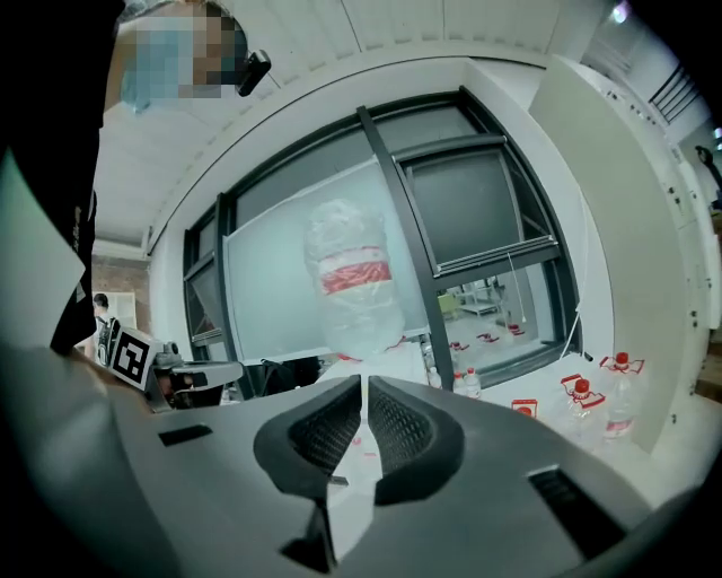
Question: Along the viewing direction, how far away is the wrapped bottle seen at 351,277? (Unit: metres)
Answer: 0.440 m.

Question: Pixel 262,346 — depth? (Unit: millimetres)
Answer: 1279 mm.

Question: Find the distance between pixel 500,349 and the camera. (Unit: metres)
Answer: 1.147 m.

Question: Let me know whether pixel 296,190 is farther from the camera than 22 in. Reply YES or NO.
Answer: YES.

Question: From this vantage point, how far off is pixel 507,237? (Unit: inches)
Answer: 35.2 in.

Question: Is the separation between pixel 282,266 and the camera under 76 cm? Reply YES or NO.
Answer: NO.

